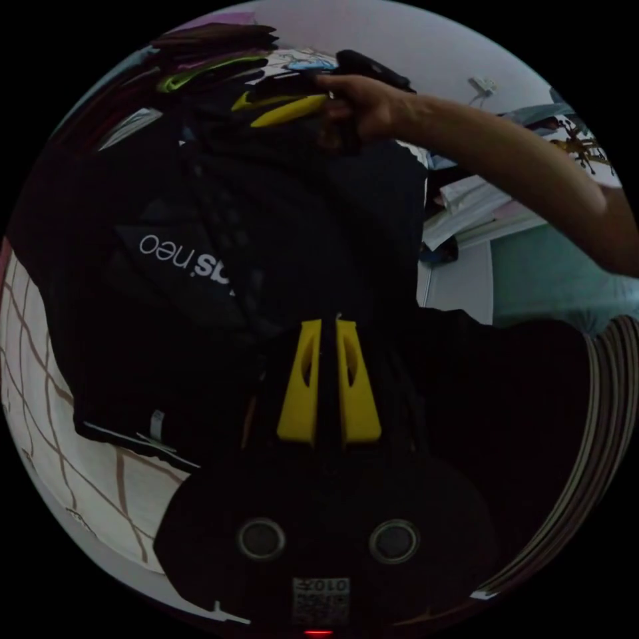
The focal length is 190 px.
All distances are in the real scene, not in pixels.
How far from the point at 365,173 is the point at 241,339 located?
1.347 feet

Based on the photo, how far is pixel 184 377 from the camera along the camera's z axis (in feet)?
0.709

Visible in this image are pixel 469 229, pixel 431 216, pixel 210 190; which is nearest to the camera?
pixel 210 190

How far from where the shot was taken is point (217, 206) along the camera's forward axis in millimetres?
220

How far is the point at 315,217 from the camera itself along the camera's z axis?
27.9cm

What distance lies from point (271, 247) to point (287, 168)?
0.161 meters

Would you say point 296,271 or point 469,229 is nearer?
point 296,271

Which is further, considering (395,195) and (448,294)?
(448,294)

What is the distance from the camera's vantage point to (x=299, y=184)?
26.5 centimetres

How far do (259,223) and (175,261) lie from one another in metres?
0.134

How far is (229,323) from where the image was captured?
0.241 metres

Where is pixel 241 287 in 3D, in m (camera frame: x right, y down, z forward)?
(-0.110, -0.052, 0.243)

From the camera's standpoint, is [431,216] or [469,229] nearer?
[431,216]

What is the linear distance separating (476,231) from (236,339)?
1.936 meters

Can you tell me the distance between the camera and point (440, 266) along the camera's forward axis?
5.011 feet

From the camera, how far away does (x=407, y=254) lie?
37.4cm

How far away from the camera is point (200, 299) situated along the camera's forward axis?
0.735ft

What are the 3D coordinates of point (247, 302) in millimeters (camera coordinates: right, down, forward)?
(-102, -30, 246)

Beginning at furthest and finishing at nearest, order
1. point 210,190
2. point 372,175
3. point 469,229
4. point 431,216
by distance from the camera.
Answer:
1. point 469,229
2. point 431,216
3. point 372,175
4. point 210,190

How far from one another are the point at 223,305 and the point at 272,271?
0.083 m

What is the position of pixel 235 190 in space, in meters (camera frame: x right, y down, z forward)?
(-0.132, -0.208, 0.227)

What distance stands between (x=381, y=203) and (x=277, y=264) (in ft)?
0.880

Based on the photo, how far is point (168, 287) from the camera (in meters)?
0.205
